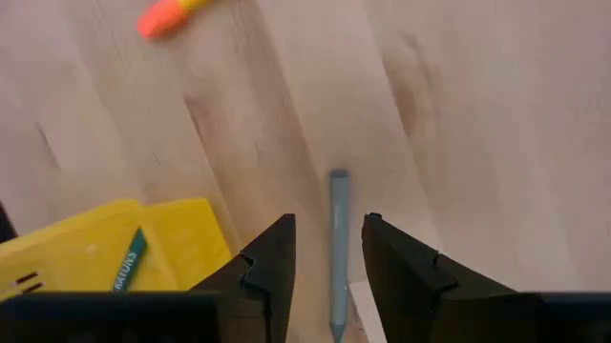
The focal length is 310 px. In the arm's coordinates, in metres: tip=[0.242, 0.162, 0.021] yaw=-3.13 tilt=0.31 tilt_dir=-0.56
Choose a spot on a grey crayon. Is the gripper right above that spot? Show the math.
Grey crayon: at (338, 242)
Spot straight below the gripper: (345, 200)
Offset right in the picture ≈ -0.002 m
Offset up in the picture ≈ -0.021 m
Picture right, in the arm's axes = (cos(yaw), sin(yaw)) = (cos(-3.13), sin(-3.13)) = (-1.000, -0.012)
Picture up, in the arm's axes = (-sin(yaw), cos(yaw)) = (0.012, -1.000)
Move = offset right × picture right + offset up × picture up = -0.002 × (-1.000, -0.012) + (-0.021) × (0.012, -1.000) = (0.002, 0.021) m
Goal = tip + move = (0.242, 0.162) + (0.002, 0.021) = (0.244, 0.183) m
Distance to move = √(0.002² + 0.021²) = 0.021 m
Lined up (within 0.02 m)? 0.021 ≥ 0.02, so no
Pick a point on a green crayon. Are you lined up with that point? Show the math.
Green crayon: at (125, 272)
Spot straight below the gripper: (345, 200)
Offset right in the picture ≈ -0.121 m
Offset up in the picture ≈ -0.049 m
Picture right, in the arm's axes = (cos(yaw), sin(yaw)) = (cos(-3.13), sin(-3.13)) = (-1.000, -0.012)
Picture up, in the arm's axes = (-sin(yaw), cos(yaw)) = (0.012, -1.000)
Move = offset right × picture right + offset up × picture up = -0.121 × (-1.000, -0.012) + (-0.049) × (0.012, -1.000) = (0.120, 0.050) m
Goal = tip + move = (0.242, 0.162) + (0.120, 0.050) = (0.362, 0.212) m
Distance to move = √(0.120² + 0.050²) = 0.130 m
Lined up (within 0.02 m)? 0.130 ≥ 0.02, so no
